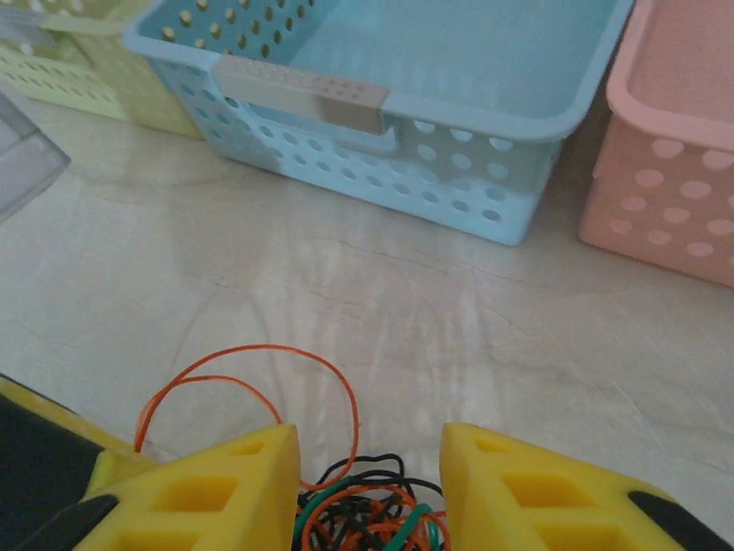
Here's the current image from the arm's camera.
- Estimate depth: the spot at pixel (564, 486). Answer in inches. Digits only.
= 2.7
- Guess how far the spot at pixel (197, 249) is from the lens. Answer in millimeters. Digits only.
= 248
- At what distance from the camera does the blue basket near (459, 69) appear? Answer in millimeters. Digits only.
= 282
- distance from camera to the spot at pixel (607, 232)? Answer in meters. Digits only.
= 0.193
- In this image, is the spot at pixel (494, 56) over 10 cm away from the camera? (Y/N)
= Y
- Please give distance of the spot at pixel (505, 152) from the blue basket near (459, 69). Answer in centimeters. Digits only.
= 15.0
